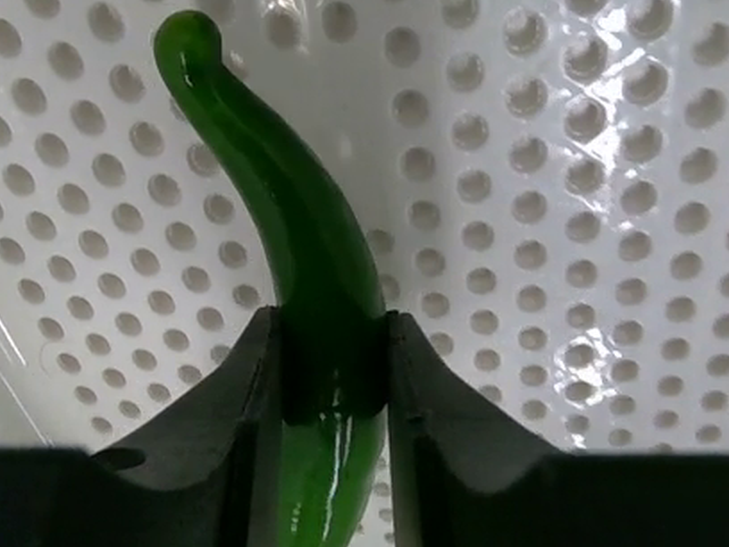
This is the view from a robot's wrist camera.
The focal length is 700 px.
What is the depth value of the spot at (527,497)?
About 4.1 cm.
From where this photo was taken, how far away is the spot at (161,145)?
About 13.9 cm.
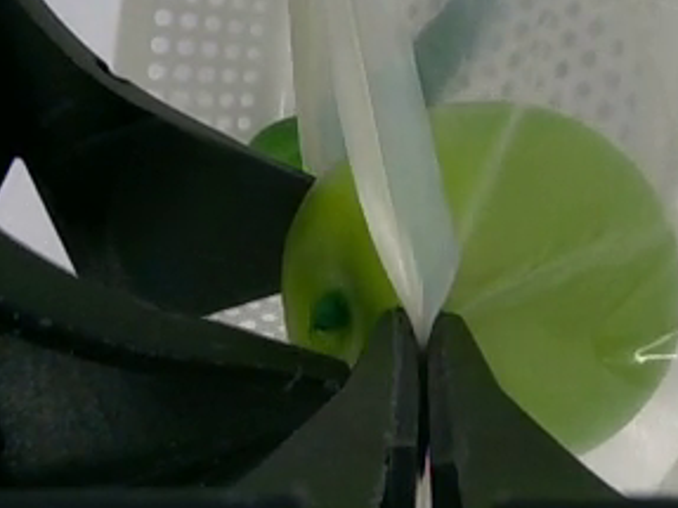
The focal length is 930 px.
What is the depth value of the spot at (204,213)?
About 22.5 cm.
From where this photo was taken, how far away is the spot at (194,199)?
About 22.4 cm.
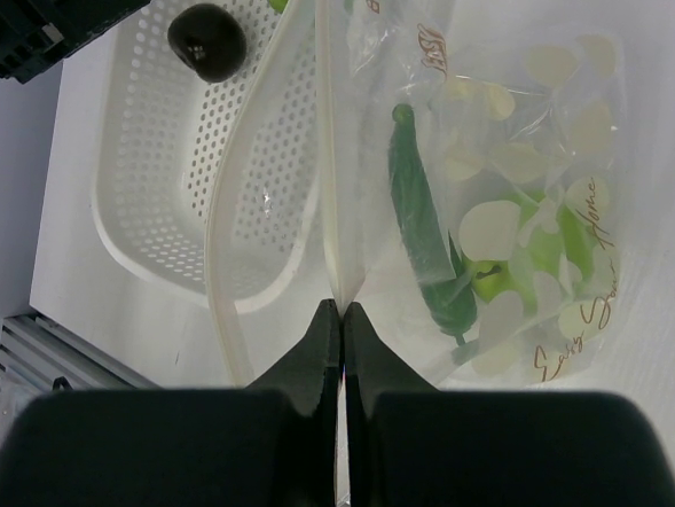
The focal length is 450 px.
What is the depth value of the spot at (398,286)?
About 35.0 cm.
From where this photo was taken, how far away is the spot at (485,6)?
About 33.1 cm.
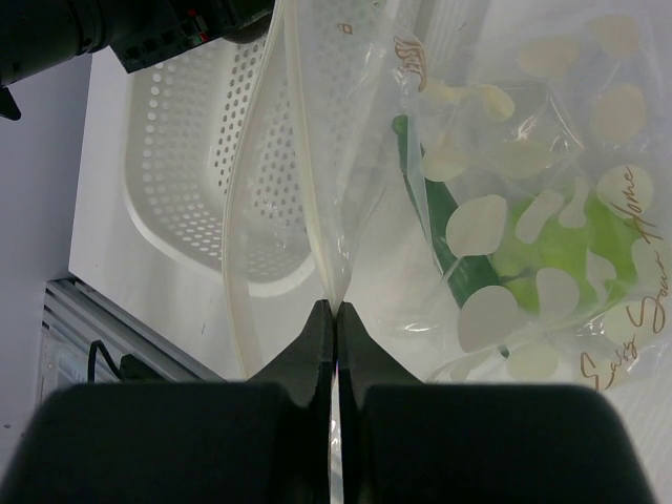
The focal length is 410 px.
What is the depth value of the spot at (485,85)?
About 30.4 cm.
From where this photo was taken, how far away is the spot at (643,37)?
About 25.4 cm.
